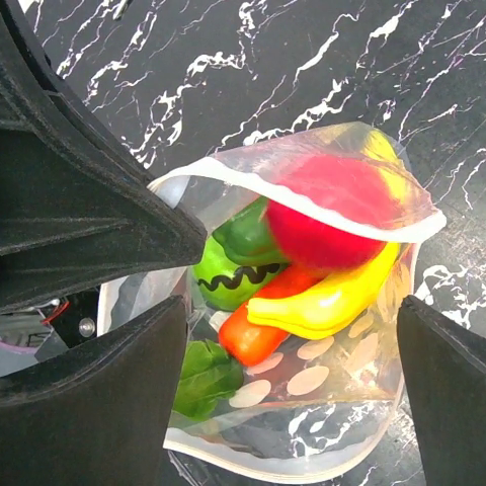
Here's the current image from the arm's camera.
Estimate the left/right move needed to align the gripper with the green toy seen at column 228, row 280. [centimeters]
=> Just about 5.0 cm left.
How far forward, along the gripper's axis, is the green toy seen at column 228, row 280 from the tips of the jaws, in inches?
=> Something like 4.7 in.
